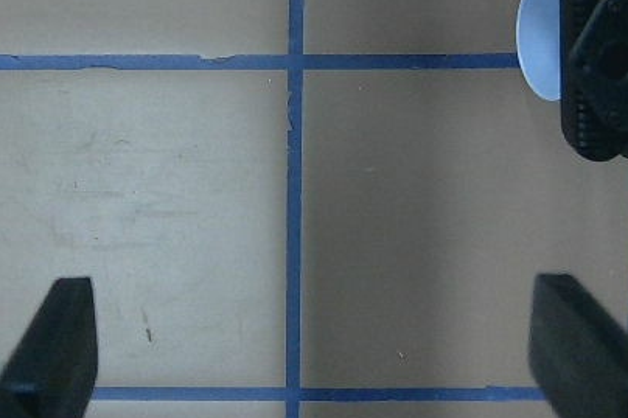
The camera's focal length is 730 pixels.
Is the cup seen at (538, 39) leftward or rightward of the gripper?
right
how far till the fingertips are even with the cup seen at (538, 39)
31.9 cm
